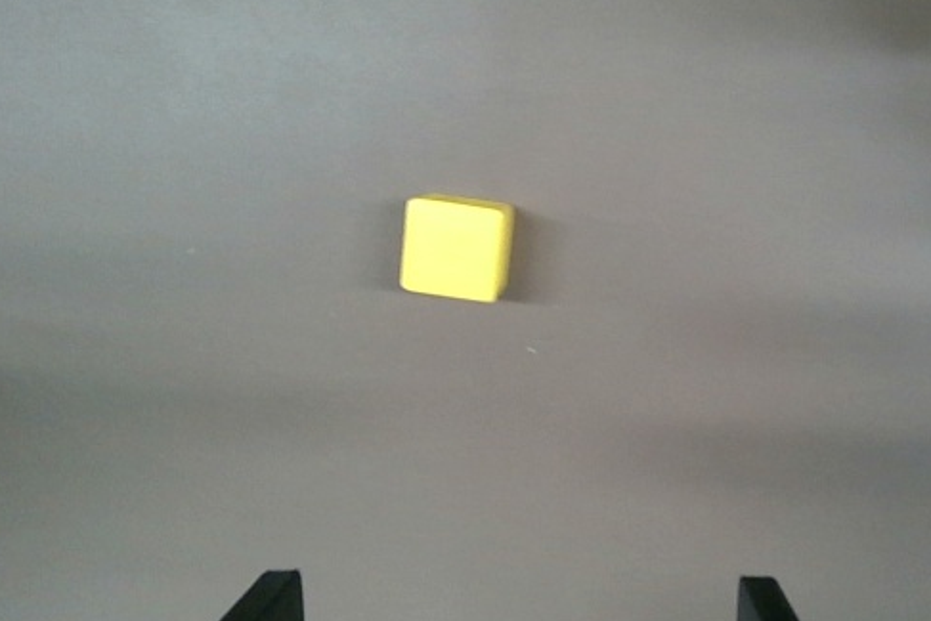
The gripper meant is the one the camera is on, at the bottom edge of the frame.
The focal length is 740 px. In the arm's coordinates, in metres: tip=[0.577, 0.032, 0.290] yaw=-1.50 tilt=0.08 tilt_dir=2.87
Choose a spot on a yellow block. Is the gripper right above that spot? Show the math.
Yellow block: pixel (459, 247)
Where the gripper would land: (566, 333)
Offset right in the image ~ -0.054 m
Offset up in the image ~ 0.056 m
Image right, in the arm's axes = (cos(yaw), sin(yaw)) = (cos(-1.50), sin(-1.50)) = (0.071, -0.997)
Image up, in the arm's axes = (-sin(yaw), cos(yaw)) = (0.997, 0.071)
Move = offset right * image right + offset up * image up = -0.054 * (0.071, -0.997) + 0.056 * (0.997, 0.071) = (0.052, 0.058) m
Target = tip + move = (0.577, 0.032) + (0.052, 0.058) = (0.629, 0.090) m
Distance to move = sqrt(0.052**2 + 0.058**2) = 0.078 m
Lined up (within 0.02 m)? 0.078 >= 0.02, so no
